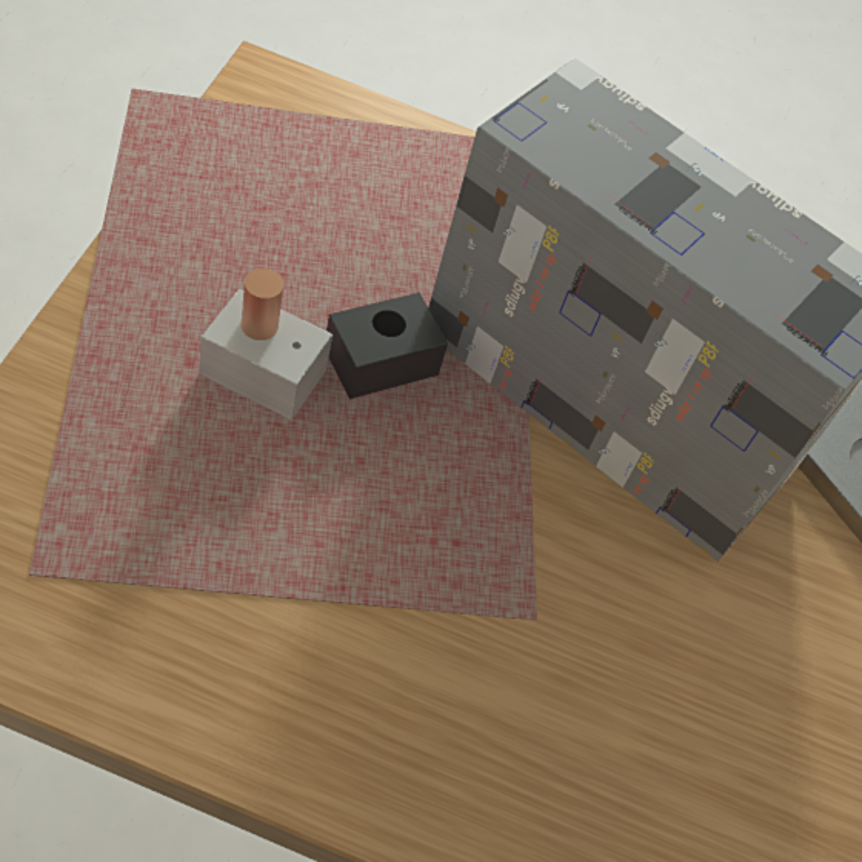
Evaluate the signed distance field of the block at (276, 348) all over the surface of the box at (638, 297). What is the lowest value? 7.3 cm.
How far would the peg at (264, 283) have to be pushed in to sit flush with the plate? 3.9 cm.
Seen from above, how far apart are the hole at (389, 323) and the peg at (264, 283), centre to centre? 8.0 cm.
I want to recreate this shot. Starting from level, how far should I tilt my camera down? 54°.
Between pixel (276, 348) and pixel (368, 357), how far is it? 5.6 cm.
